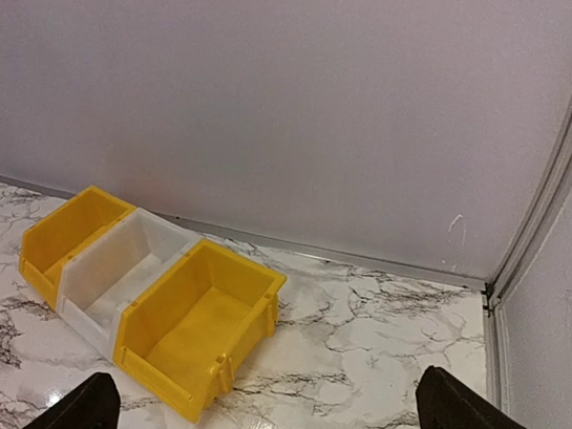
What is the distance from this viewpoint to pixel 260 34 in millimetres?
380

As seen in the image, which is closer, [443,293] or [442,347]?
[442,347]

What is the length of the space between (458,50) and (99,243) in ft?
1.585

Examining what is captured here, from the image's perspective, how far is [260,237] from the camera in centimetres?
55.9

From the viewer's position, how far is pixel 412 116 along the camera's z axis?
393 mm

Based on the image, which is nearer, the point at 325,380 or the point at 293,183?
the point at 325,380

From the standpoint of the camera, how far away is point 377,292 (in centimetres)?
47.3

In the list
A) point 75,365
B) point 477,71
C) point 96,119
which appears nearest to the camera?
point 477,71

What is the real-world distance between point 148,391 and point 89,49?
472 millimetres

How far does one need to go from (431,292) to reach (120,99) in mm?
533

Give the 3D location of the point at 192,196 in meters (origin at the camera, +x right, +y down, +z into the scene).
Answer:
(-0.148, -0.028, 0.563)

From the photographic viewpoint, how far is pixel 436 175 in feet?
1.407

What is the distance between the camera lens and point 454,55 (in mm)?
334

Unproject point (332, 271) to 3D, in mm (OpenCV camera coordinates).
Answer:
(65, 79, 502)

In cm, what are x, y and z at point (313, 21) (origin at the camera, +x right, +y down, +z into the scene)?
(3.2, -21.0, 35.6)

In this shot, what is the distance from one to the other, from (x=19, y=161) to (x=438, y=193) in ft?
2.723

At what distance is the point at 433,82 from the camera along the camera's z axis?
0.360 m

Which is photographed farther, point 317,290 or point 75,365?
point 317,290

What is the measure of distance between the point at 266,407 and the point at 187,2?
0.469m

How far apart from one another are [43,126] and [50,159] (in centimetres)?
7.9

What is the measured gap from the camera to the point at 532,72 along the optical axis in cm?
31.5

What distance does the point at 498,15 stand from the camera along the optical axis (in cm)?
29.3

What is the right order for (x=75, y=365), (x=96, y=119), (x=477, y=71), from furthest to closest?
1. (x=96, y=119)
2. (x=75, y=365)
3. (x=477, y=71)
